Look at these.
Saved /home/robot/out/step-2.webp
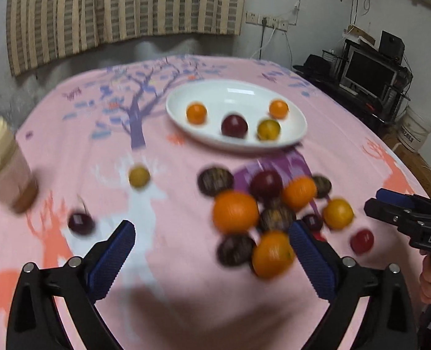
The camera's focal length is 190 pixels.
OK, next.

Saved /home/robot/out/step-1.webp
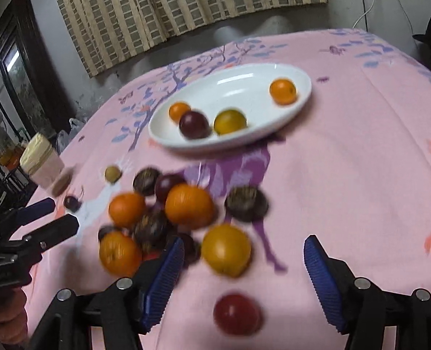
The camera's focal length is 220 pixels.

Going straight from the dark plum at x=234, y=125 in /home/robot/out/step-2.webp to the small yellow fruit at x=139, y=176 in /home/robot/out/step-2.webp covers 0.14 metres.
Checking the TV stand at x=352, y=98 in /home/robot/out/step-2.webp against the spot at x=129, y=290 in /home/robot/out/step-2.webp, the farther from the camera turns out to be the TV stand at x=352, y=98 in /home/robot/out/step-2.webp.
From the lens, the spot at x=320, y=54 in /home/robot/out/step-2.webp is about 1.14 metres away.
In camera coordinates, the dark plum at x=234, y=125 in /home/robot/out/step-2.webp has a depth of 0.26 metres.
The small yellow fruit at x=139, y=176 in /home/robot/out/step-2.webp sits 0.21 metres from the camera.
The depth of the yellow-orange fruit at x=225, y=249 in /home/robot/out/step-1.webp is 0.15 metres.
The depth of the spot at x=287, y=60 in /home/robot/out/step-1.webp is 0.44 metres.
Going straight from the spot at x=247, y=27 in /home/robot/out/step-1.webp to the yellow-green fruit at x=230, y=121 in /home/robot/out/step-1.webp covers 0.99 metres.
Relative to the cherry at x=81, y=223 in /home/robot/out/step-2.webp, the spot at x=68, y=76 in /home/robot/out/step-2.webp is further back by 0.60 metres.
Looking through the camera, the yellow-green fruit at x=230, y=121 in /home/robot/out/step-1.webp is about 0.26 metres away.
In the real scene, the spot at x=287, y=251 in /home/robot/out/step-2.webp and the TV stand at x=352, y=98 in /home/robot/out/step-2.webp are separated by 1.14 metres, point to point.
